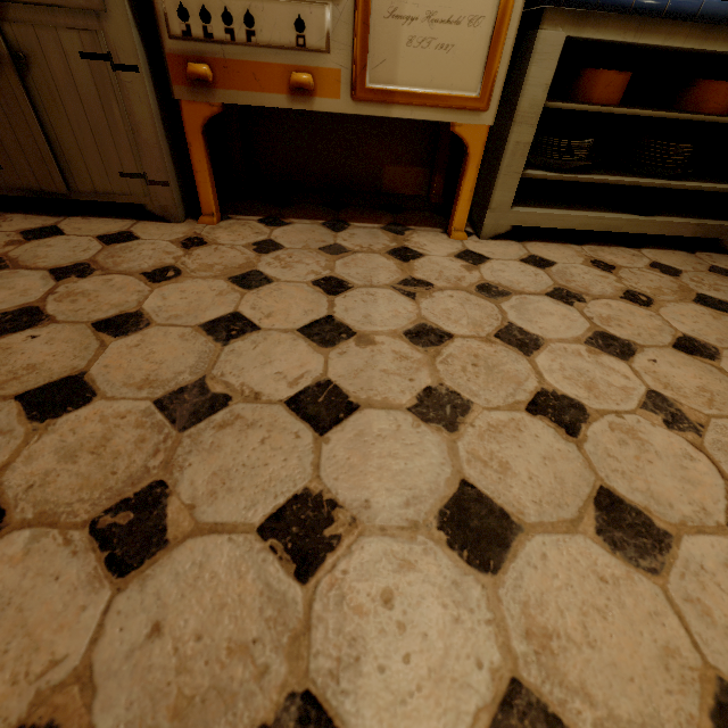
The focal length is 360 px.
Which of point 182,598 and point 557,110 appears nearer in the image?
point 182,598

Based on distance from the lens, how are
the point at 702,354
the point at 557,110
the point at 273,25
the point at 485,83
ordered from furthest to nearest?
the point at 557,110 → the point at 485,83 → the point at 273,25 → the point at 702,354

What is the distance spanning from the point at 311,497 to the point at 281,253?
40.5 inches

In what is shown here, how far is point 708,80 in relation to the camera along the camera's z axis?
4.67 feet

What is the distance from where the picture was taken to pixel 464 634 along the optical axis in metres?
0.51

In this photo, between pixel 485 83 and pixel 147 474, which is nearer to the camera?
pixel 147 474

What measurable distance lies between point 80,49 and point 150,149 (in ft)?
1.01

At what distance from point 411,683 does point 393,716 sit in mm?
40

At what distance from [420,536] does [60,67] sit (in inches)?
70.0

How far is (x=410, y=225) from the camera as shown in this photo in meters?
1.73

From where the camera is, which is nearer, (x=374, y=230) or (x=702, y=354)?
(x=702, y=354)

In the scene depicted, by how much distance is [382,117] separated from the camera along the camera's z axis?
1872 mm

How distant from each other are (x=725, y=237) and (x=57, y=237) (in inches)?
112

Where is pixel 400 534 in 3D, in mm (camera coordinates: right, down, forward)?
(62, 287, 614)

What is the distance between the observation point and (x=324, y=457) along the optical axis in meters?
0.72

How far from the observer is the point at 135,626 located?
49 cm

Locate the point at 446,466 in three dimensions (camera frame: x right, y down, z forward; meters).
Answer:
(0.16, 0.20, 0.72)

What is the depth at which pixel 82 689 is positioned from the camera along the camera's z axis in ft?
1.45

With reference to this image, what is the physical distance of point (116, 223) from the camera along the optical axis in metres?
1.50

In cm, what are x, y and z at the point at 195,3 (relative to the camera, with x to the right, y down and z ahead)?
(-52, -111, 112)

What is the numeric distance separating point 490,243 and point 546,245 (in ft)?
0.89

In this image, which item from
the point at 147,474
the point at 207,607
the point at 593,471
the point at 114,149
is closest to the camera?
the point at 207,607

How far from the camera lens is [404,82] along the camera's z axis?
127cm
